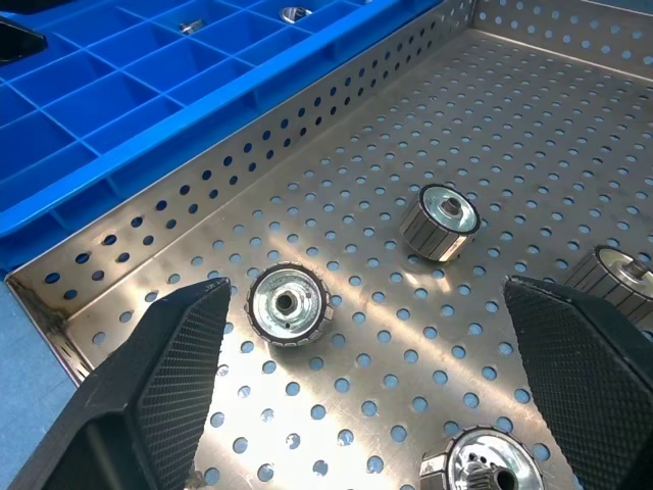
Q: I'd like the distance from the camera to the point at column 608, row 255.
A: 0.208m
Q: what is distance of the point at column 332, row 464 to the camera
A: 0.179m
Q: the point at column 98, row 126 or the point at column 416, row 56 nearer to camera
A: the point at column 98, row 126
Q: Work out how far the point at column 257, row 373 is from the camera's viewpoint.
A: 0.206m
Q: Give me the depth of the point at column 98, row 53.
A: 0.326m
Q: Depth of the point at column 431, row 258 from the viewer?
A: 0.236m
Q: How far is the point at column 431, row 258 located from the point at column 98, row 126?
A: 0.256m
